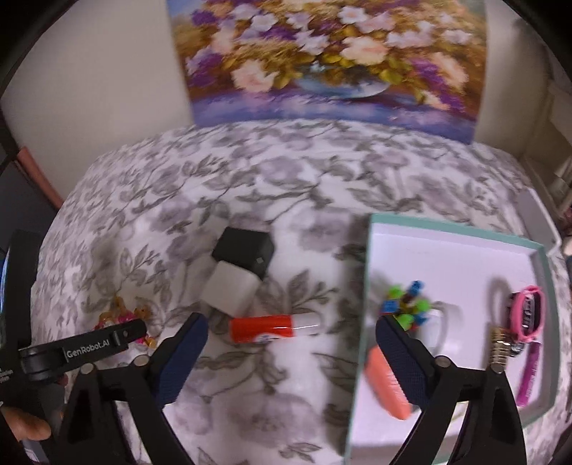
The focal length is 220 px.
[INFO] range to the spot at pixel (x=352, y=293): 19 centimeters
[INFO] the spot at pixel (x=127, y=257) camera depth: 25 centimeters
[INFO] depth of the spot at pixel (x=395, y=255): 20 centimeters
